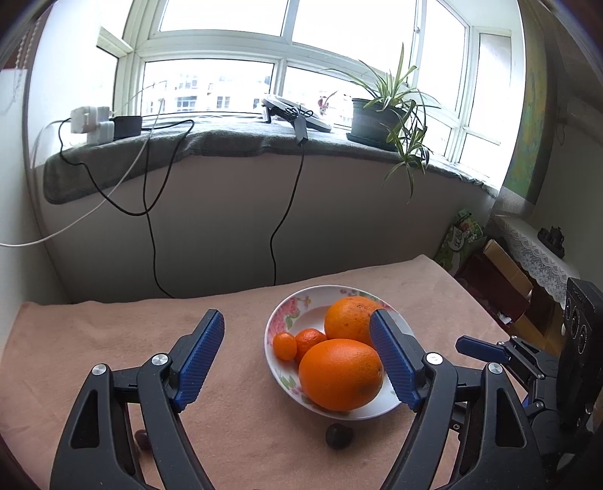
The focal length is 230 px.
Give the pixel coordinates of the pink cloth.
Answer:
(94, 328)

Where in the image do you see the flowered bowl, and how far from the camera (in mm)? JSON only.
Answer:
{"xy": [281, 320], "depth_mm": 254}

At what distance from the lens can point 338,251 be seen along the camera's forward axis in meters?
0.552

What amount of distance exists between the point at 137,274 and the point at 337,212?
42.9 centimetres

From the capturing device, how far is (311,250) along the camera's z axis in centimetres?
51.2

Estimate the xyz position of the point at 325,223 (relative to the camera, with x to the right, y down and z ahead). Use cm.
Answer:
(6.0, -5.7, 48.7)

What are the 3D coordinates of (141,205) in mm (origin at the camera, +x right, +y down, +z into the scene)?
(-256, -74, 312)

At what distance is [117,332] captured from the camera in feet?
0.684

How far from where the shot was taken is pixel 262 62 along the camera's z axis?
84.2 cm

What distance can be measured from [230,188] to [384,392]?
364 millimetres

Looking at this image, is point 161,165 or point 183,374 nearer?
point 183,374

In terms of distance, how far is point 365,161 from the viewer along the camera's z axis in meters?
0.447

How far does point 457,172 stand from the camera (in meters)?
0.609

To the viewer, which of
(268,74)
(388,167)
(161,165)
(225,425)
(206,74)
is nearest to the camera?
(225,425)

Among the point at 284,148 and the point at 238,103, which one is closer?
the point at 284,148

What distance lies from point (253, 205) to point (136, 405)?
0.352 meters

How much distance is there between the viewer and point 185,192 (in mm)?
335

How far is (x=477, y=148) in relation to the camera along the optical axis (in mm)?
1390

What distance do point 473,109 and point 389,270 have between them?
2070mm
